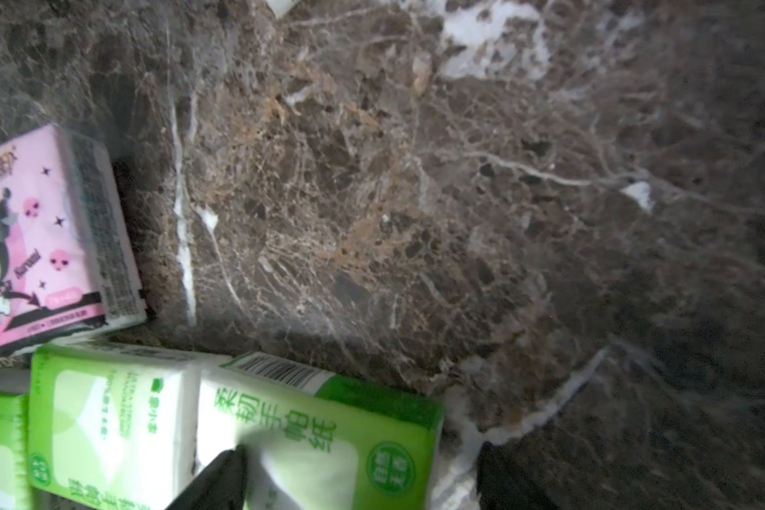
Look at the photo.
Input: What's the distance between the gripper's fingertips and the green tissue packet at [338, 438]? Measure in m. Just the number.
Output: 0.015
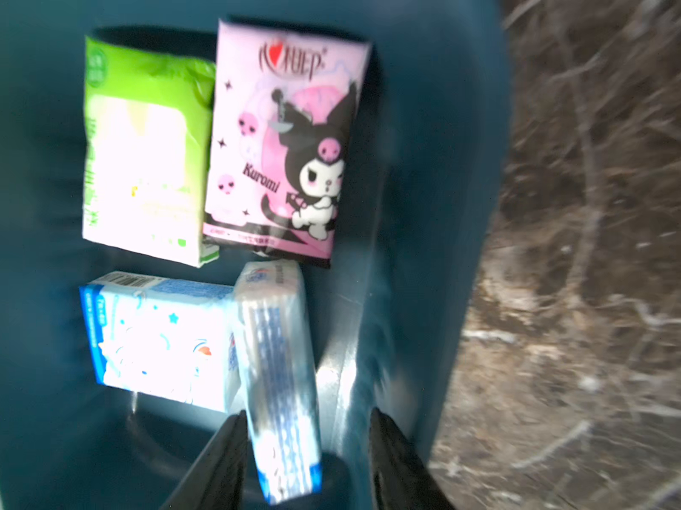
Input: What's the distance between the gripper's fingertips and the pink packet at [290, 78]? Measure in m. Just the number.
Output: 0.107
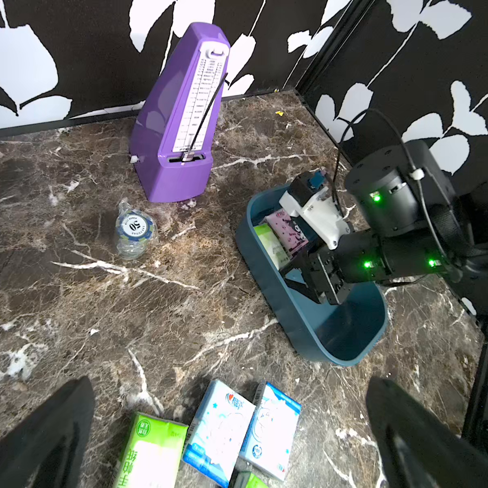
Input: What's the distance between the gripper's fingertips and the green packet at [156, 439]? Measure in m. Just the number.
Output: 0.211
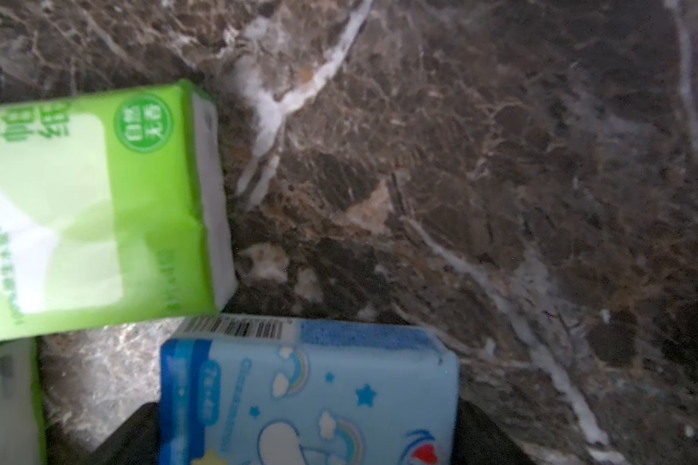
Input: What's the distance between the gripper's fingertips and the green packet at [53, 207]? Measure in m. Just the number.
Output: 0.079
